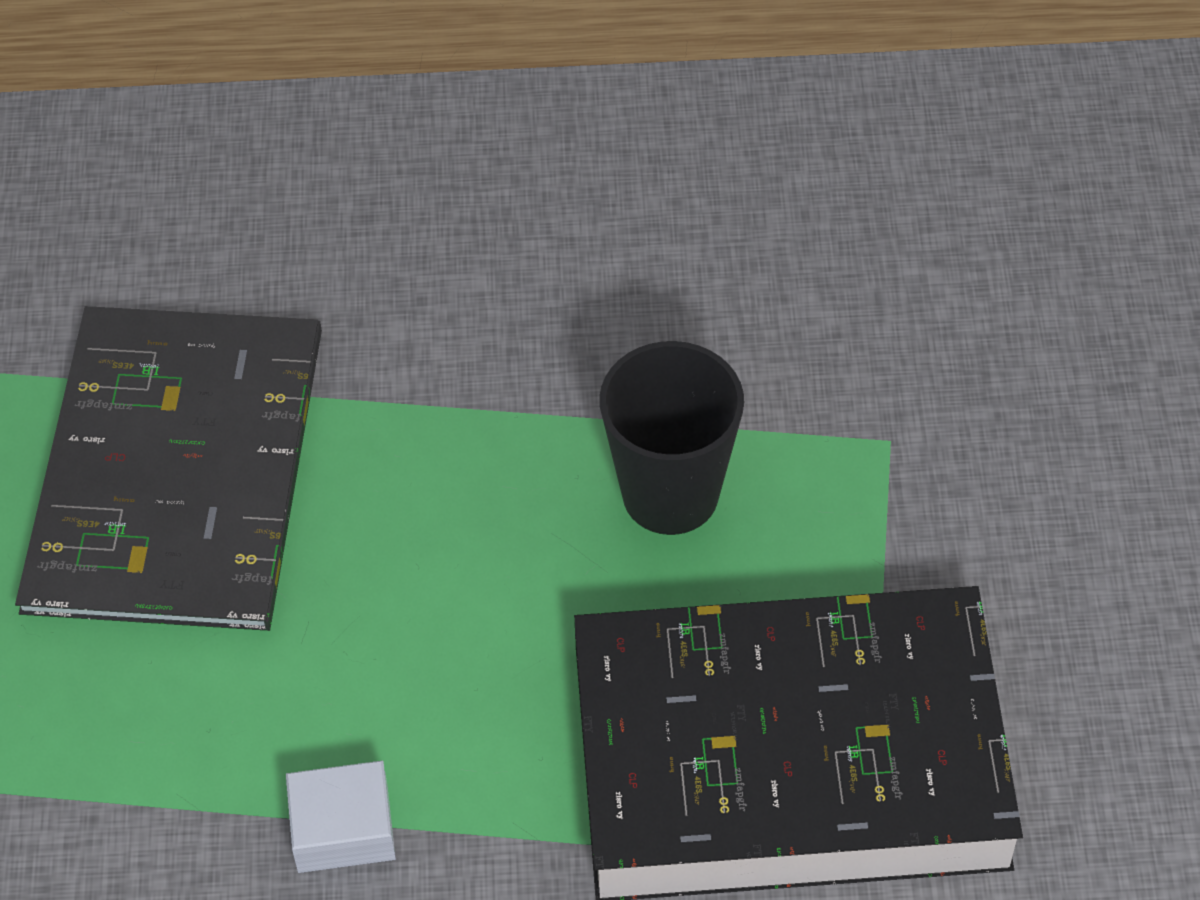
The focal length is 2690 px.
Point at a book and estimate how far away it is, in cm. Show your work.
Pixel: (793, 744)
Edge pixels: (584, 758), (1003, 727)
Size in pixels = √((1003 − 584)² + (758 − 727)²) = 420 px
True size ≈ 18.2 cm
Depth = focal length × true size / size in pixels = 2690 × 18.2 / 420 = 116.6 cm
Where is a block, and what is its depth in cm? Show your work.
Pixel: (340, 816)
Edge pixels: (290, 823), (389, 810)
Size in pixels = √((389 − 290)² + (823 − 810)²) = 100 px
True size ≈ 4.2 cm
Depth = focal length × true size / size in pixels = 2690 × 4.2 / 100 = 113.0 cm
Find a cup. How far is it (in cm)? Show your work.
Pixel: (671, 419)
Edge pixels: (657, 342), (702, 524)
Size in pixels = √((702 − 657)² + (524 − 342)²) = 187 px
True size ≈ 9.1 cm
Depth = focal length × true size / size in pixels = 2690 × 9.1 / 187 = 130.9 cm
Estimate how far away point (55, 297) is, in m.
1.345
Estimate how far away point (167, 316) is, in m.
1.325
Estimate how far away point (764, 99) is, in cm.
141.0
